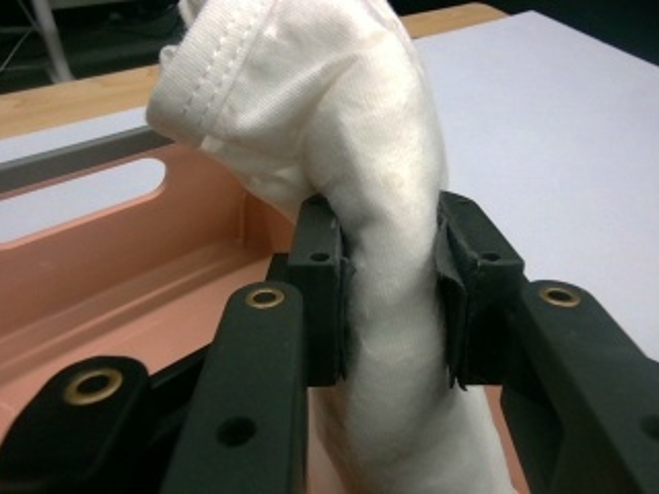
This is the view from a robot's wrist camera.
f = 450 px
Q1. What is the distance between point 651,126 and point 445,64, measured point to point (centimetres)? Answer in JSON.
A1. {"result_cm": 24.9}

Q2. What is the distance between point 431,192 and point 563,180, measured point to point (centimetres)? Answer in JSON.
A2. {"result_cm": 36.1}

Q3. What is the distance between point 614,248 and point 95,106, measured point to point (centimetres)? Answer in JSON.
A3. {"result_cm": 46.0}

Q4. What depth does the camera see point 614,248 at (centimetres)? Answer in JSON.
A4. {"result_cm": 34.5}

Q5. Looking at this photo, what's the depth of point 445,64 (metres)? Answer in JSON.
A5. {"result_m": 0.537}

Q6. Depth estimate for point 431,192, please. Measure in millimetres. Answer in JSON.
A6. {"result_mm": 102}

